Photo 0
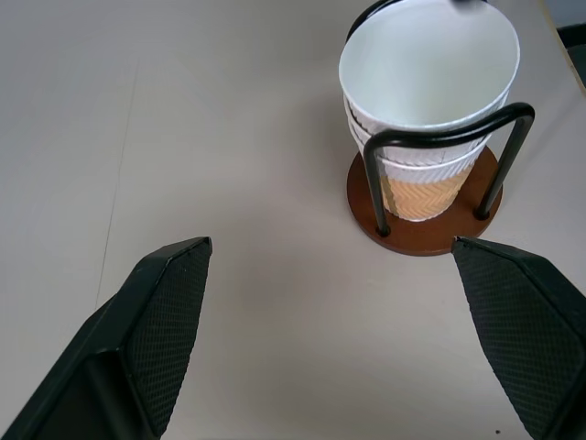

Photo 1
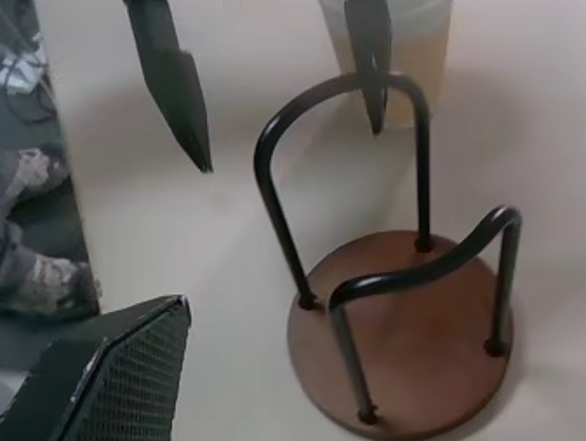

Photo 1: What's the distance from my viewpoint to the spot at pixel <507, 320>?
The depth is 0.281 metres.
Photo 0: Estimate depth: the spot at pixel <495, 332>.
0.082 metres or so.
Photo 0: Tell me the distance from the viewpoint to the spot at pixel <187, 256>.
That's 0.084 metres.
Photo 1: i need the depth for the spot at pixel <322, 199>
0.374 metres.
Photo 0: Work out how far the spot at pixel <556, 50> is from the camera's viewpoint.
I'd say 0.272 metres.
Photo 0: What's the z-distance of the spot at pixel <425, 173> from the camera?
Its depth is about 0.176 metres.
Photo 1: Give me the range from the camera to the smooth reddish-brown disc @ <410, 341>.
About 0.312 metres from the camera.
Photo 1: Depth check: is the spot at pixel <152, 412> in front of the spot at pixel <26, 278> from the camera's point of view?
Yes
